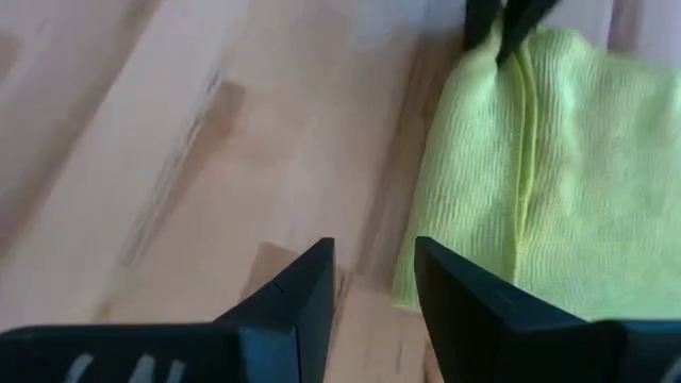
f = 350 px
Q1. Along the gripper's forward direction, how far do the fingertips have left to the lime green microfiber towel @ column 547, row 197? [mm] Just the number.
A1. 49

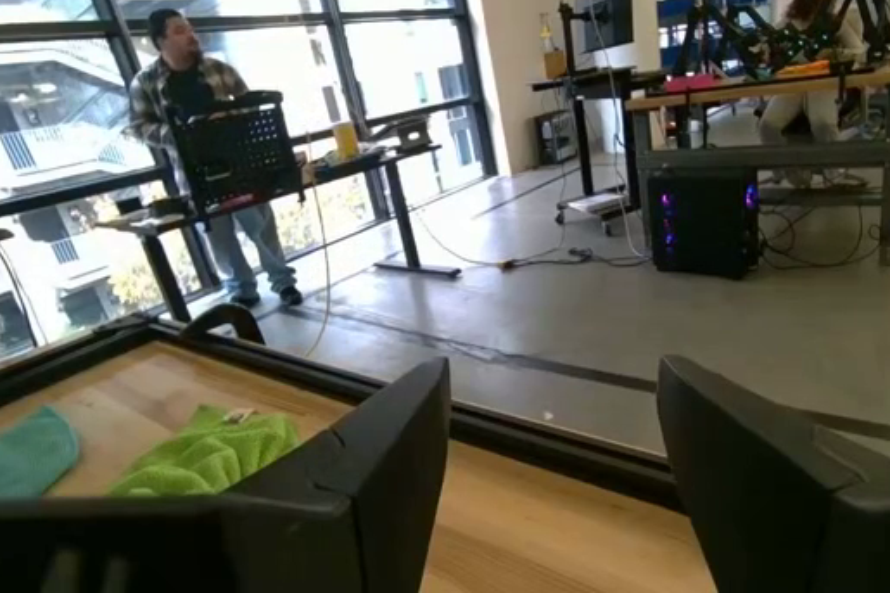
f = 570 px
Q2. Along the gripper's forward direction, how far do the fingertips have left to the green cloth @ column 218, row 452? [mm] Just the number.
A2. 223

